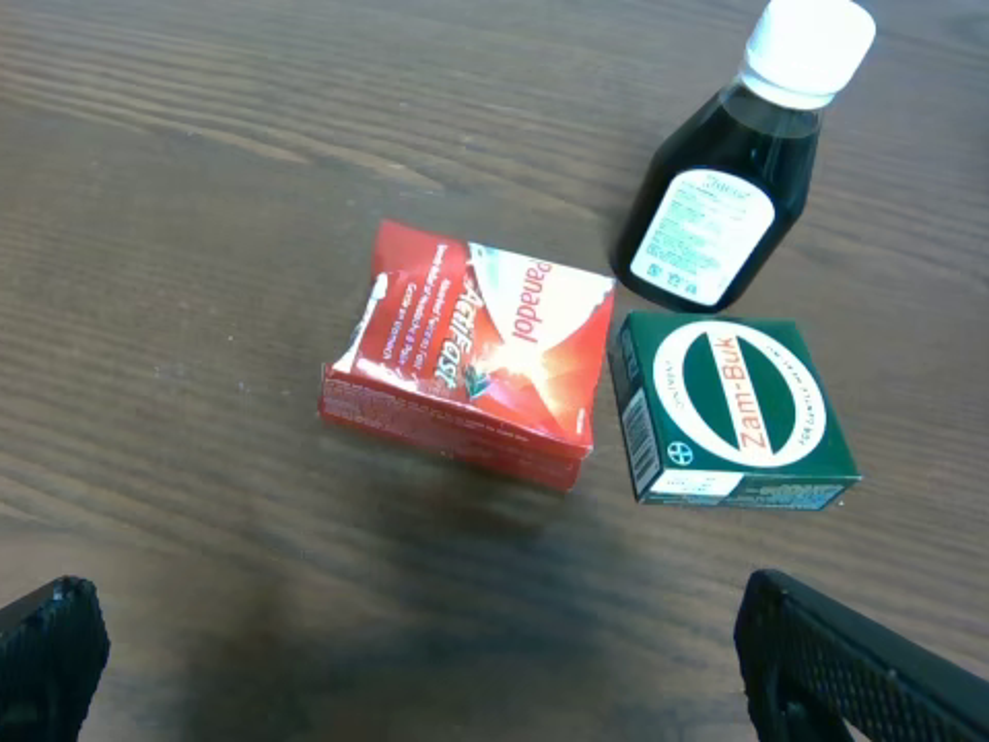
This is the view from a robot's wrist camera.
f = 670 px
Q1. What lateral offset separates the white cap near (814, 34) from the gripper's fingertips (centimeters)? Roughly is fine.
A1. About 12 centimeters to the right, I think.

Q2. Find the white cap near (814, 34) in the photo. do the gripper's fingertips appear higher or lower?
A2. In the photo, the gripper's fingertips appear lower than the white cap near (814, 34).

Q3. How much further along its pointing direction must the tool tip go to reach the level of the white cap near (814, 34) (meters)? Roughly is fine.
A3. 0.14 meters ahead.

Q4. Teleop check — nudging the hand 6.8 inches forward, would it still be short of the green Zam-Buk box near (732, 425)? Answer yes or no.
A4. no

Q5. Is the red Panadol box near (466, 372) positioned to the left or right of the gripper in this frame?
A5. Pretty sure it's right.

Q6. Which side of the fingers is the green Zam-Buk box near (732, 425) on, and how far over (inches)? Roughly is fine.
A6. 4 inches to the right, approximately.

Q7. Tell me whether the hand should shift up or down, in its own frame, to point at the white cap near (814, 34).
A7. Shift up.

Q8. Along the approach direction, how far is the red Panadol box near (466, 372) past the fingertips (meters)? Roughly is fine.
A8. I'd say 0.11 meters.

